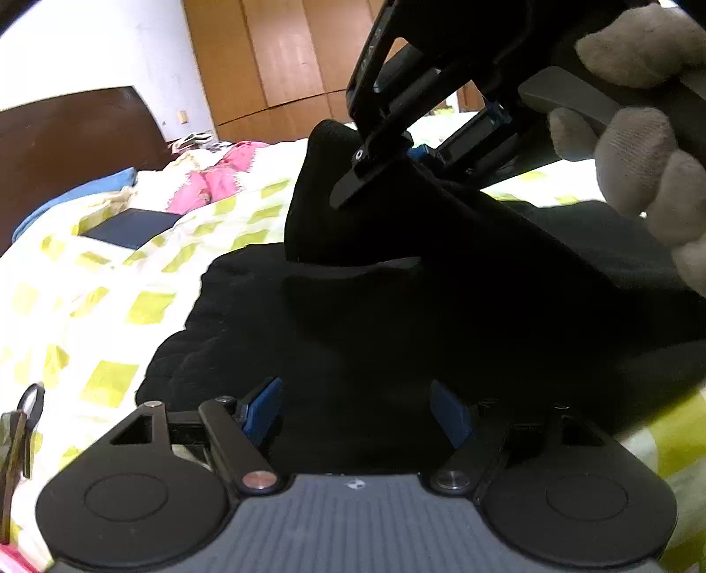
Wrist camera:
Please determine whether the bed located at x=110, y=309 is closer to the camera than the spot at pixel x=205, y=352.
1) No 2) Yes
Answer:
1
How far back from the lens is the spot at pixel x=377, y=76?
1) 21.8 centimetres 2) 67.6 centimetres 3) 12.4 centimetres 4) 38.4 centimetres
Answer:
3
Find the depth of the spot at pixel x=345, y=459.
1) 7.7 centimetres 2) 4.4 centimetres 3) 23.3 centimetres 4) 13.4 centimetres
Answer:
4
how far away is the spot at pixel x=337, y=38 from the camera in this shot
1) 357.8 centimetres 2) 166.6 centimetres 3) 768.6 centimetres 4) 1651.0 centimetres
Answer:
2
